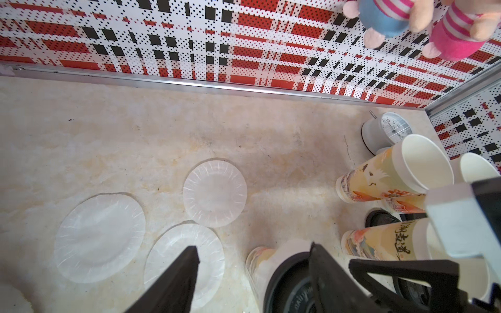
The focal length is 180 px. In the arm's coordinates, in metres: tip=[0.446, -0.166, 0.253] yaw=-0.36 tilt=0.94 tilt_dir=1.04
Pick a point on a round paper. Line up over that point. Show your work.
Round paper: pixel (100, 235)
Spot straight below the gripper: (221, 248)
Offset right in the picture ~ -0.188 m
Offset up in the picture ~ 0.018 m
Picture right, in the arm's axes = (cos(yaw), sin(yaw)) = (cos(-0.36), sin(-0.36)) = (0.936, -0.352)
Picture up, in the arm's axes = (-sin(yaw), cos(yaw)) = (0.352, 0.936)
Move = offset right * picture right + offset up * picture up = -0.188 * (0.936, -0.352) + 0.018 * (0.352, 0.936) = (-0.170, 0.083) m
New position = tip + move = (0.446, -0.166) + (-0.170, 0.083) = (0.276, -0.083) m
Length of the move = sqrt((-0.170)**2 + 0.083**2) = 0.189 m
Already lined up (within 0.02 m)? 0.189 >= 0.02, so no
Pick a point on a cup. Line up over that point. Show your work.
Cup: pixel (400, 178)
Spot straight below the gripper: (221, 248)
Offset right in the picture ~ 0.242 m
Offset up in the picture ~ 0.087 m
Picture right, in the arm's axes = (cos(yaw), sin(yaw)) = (cos(-0.36), sin(-0.36)) = (0.936, -0.352)
Picture up, in the arm's axes = (-sin(yaw), cos(yaw)) = (0.352, 0.936)
Move = offset right * picture right + offset up * picture up = 0.242 * (0.936, -0.352) + 0.087 * (0.352, 0.936) = (0.257, -0.004) m
New position = tip + move = (0.446, -0.166) + (0.257, -0.004) = (0.703, -0.170) m
Length of the move = sqrt(0.257**2 + (-0.004)**2) = 0.257 m
Already lined up (within 0.02 m)? 0.257 >= 0.02, so no
